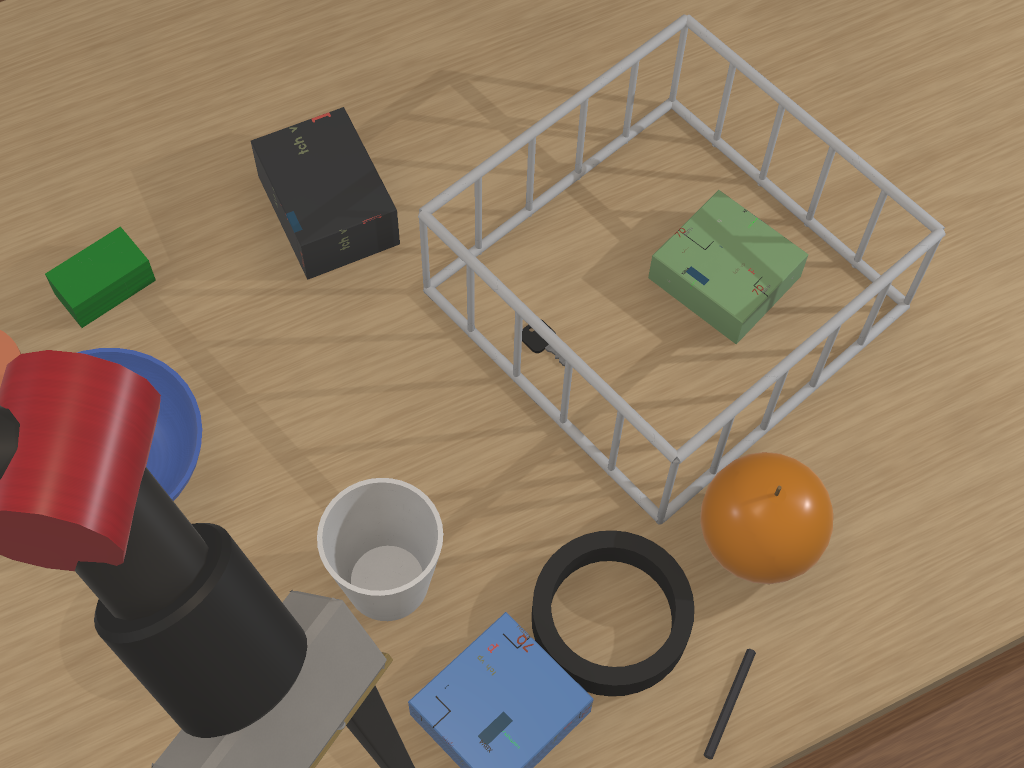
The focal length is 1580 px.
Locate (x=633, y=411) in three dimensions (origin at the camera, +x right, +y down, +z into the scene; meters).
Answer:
(0.072, 0.016, 0.933)

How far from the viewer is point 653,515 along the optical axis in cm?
100.4

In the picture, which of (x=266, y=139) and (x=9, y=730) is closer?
(x=9, y=730)

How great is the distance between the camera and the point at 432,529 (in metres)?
0.936

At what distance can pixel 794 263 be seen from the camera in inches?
41.83

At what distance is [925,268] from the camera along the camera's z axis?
1033mm

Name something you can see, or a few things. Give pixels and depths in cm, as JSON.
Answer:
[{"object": "block", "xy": [101, 277], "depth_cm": 105.3}]

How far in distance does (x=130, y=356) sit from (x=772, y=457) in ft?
1.352

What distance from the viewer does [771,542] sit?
3.065ft

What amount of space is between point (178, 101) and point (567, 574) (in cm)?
46.0

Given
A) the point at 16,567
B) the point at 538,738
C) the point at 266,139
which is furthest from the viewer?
the point at 266,139

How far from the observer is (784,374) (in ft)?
3.151

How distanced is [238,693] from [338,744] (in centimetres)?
27.0

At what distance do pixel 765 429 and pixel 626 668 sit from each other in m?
0.193

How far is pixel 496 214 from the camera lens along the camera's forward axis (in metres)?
1.113

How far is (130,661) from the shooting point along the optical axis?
0.677 meters

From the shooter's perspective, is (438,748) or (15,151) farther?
(15,151)

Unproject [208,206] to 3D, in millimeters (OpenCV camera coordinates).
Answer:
(-214, -125, 1112)
